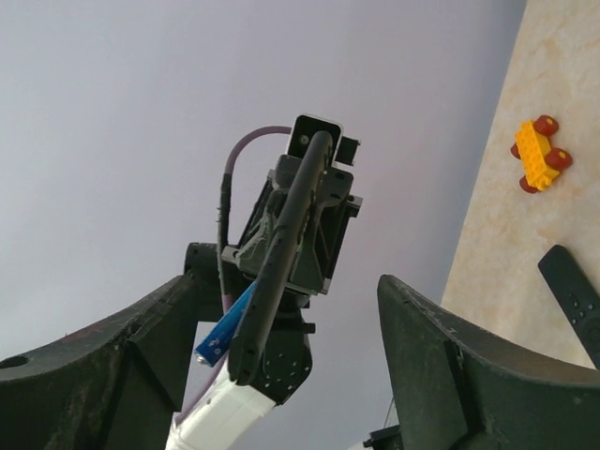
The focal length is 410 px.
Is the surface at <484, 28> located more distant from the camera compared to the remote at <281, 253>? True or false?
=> true
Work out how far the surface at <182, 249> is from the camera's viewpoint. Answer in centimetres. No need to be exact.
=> 71 cm
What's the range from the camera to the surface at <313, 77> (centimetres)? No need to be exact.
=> 71 cm
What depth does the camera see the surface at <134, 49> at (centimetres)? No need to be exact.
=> 68 cm
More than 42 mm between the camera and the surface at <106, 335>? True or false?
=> true
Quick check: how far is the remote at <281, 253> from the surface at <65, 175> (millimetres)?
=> 643 mm
